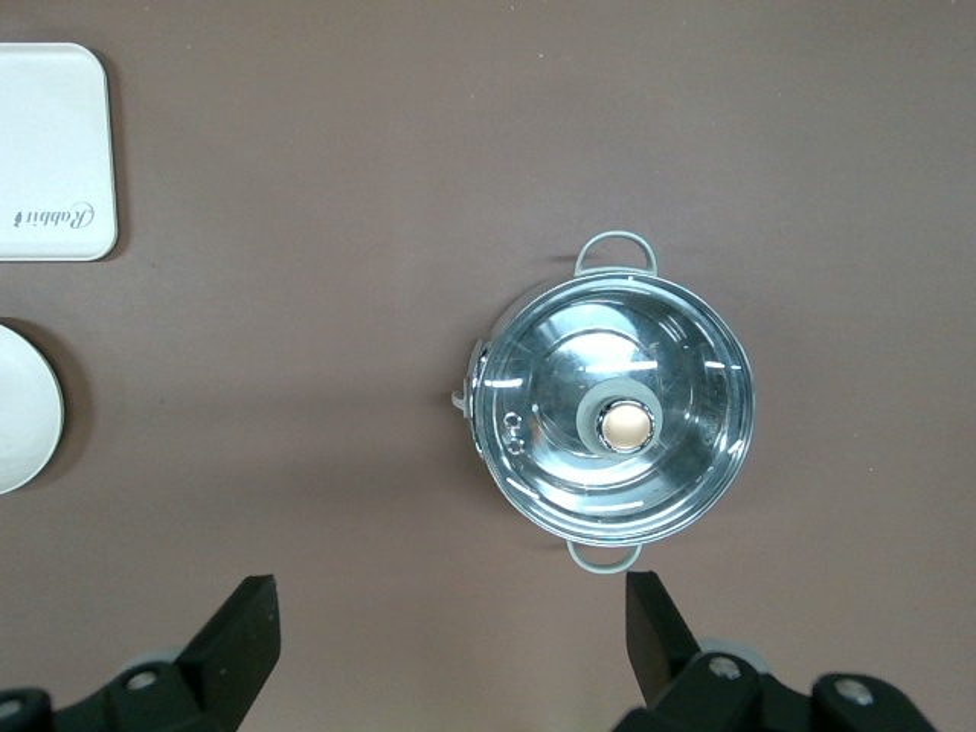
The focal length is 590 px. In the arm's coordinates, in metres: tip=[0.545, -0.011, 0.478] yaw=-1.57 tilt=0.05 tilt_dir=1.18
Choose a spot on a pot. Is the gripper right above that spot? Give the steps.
Pot: pixel (607, 403)
Where the gripper would land: (493, 394)
Offset right in the image ~ 0.092 m
Offset up in the image ~ 0.001 m
Image right, in the arm's axes = (cos(yaw), sin(yaw)) = (cos(-1.57), sin(-1.57)) = (0.001, -1.000)
Image up, in the arm's axes = (-sin(yaw), cos(yaw)) = (1.000, 0.001)
Move = offset right * image right + offset up * image up = 0.092 * (0.001, -1.000) + 0.001 * (1.000, 0.001) = (0.001, -0.092) m
New position = tip + move = (0.545, -0.011) + (0.001, -0.092) = (0.546, -0.103) m
Length of the move = sqrt(0.001**2 + (-0.092)**2) = 0.092 m
Lined up (within 0.02 m)? 0.092 >= 0.02, so no
